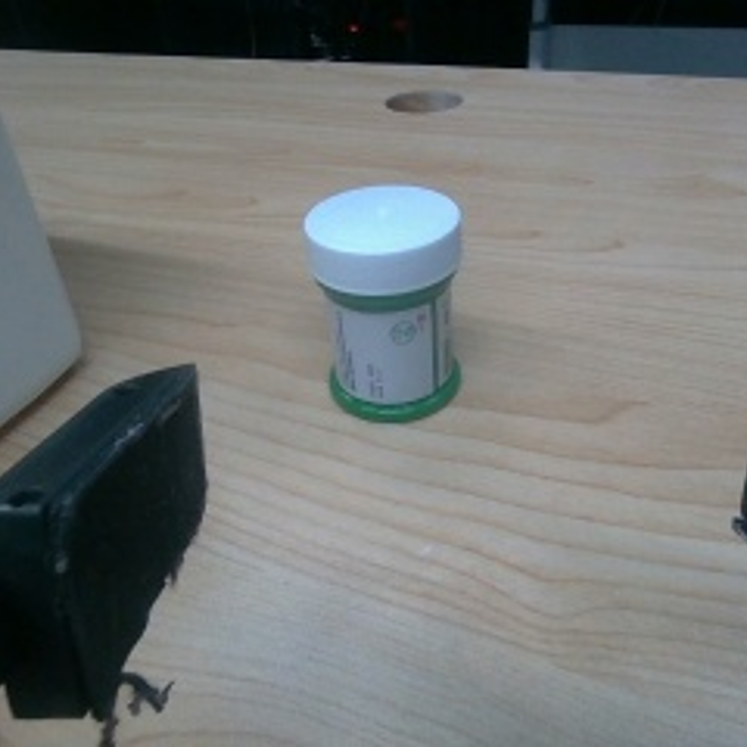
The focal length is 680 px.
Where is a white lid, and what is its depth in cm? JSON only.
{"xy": [381, 228], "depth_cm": 16.8}
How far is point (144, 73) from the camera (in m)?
0.530
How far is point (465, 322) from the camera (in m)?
0.233
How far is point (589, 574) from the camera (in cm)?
15.1
